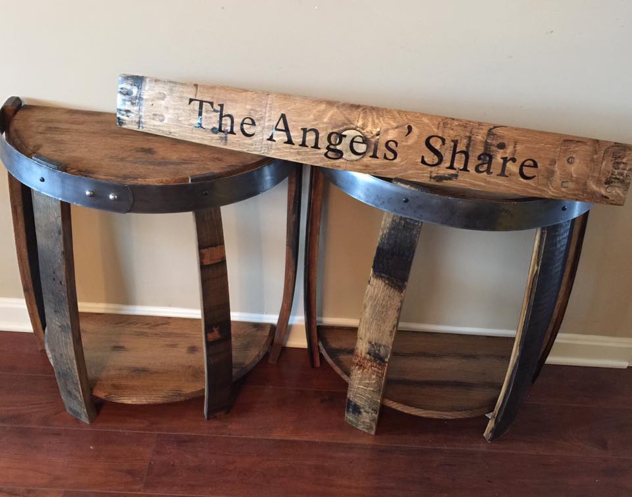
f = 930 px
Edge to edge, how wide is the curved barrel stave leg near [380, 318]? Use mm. Just about 71 mm.
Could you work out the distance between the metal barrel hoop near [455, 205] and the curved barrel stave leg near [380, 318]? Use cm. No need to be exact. About 28 cm, straight-line.
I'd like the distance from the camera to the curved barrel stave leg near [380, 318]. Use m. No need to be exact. I'd say 1.73 m.
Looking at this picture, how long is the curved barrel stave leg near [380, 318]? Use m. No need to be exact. I make the curved barrel stave leg near [380, 318] about 0.46 m.
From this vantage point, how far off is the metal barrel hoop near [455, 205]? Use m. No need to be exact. The camera is 1.57 m from the metal barrel hoop near [455, 205].
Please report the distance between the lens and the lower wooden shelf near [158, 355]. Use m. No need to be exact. Roughly 1.96 m from the viewpoint.
